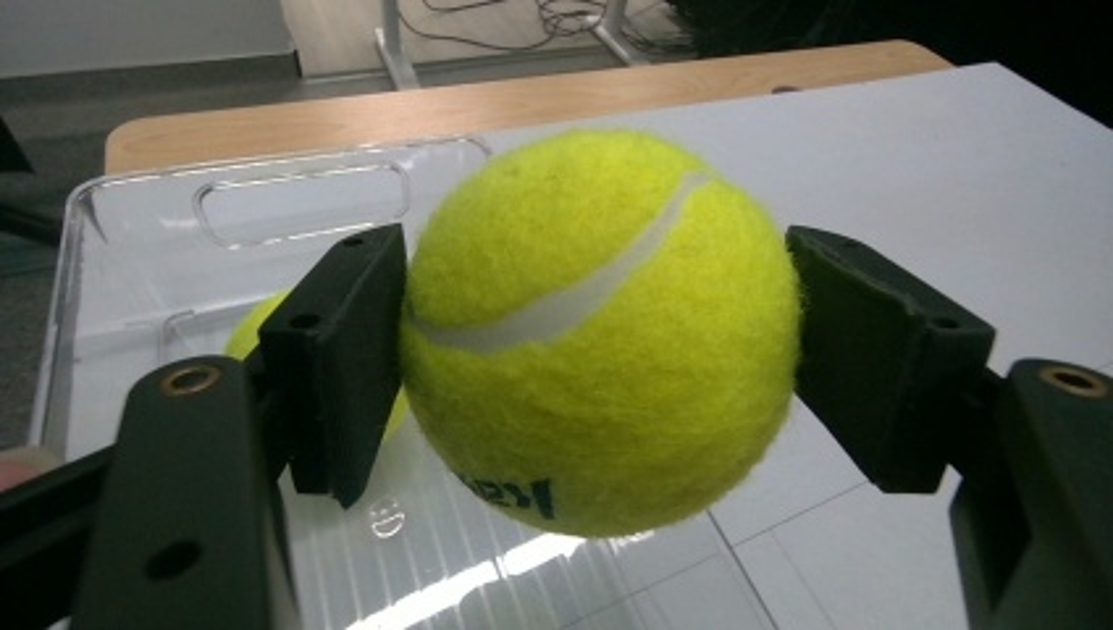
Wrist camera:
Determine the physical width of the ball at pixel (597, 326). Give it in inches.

About 2.2in

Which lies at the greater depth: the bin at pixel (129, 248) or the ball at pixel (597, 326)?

The bin

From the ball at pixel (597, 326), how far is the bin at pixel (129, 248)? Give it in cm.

About 24.8cm

